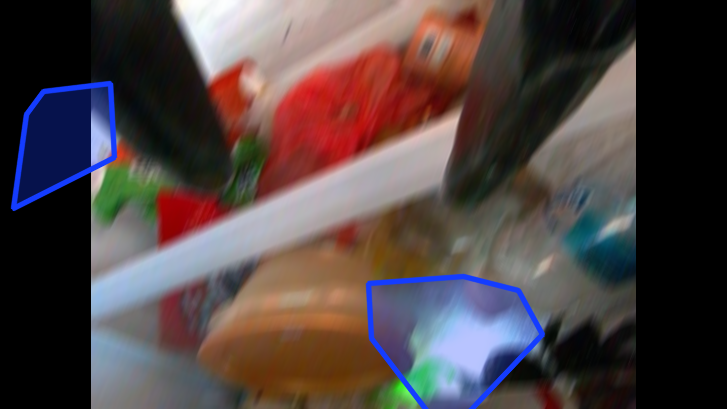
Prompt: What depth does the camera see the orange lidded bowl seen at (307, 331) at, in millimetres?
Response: 180 millimetres

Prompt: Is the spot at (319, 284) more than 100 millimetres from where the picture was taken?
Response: yes

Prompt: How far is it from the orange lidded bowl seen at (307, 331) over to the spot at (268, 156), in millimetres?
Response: 201 millimetres

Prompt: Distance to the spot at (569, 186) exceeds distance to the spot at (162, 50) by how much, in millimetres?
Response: 112 millimetres

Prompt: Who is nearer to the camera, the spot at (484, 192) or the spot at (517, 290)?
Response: the spot at (484, 192)

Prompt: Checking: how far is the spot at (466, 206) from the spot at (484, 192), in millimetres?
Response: 10 millimetres

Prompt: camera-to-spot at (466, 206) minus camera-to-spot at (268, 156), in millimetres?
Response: -238 millimetres

